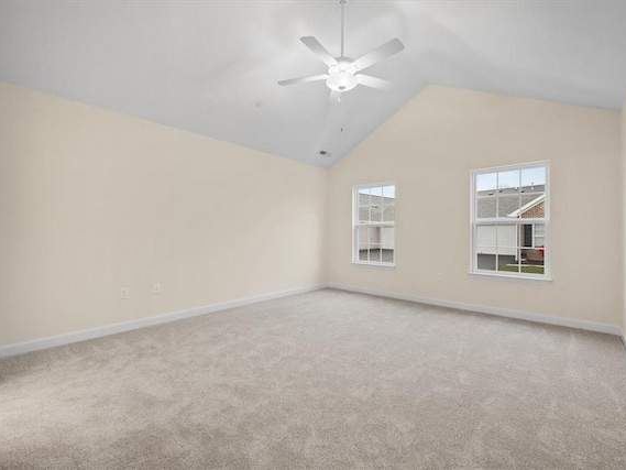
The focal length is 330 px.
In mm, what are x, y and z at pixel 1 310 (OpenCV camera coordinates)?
(-2776, 676, 2997)

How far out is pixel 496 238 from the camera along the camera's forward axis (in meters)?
4.54

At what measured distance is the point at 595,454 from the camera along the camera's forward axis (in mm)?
1715

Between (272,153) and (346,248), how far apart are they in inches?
86.5

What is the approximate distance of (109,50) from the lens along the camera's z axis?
9.76 ft

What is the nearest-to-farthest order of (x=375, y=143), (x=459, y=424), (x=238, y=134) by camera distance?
(x=459, y=424)
(x=238, y=134)
(x=375, y=143)

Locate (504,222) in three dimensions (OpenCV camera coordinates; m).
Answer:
(2.56, -0.16, 4.45)

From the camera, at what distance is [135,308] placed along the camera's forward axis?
3892mm

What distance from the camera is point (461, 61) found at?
12.4ft

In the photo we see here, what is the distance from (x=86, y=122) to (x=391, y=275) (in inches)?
181

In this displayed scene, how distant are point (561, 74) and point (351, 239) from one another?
3.81 metres

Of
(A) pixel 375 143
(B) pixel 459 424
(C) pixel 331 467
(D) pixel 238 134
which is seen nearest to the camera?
(C) pixel 331 467

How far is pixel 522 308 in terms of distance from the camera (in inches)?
169

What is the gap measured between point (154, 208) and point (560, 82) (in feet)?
15.3

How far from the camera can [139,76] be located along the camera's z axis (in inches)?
132

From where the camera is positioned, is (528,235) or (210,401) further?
(528,235)

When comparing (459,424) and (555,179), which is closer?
(459,424)

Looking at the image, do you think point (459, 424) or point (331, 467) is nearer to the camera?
point (331, 467)

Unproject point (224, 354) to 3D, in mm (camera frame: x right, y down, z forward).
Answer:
(-805, 1097, 3067)

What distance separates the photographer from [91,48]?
9.59 ft

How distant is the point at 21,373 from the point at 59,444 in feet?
4.27

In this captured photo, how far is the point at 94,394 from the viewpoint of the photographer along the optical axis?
2338 mm

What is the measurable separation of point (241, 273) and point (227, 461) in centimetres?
349
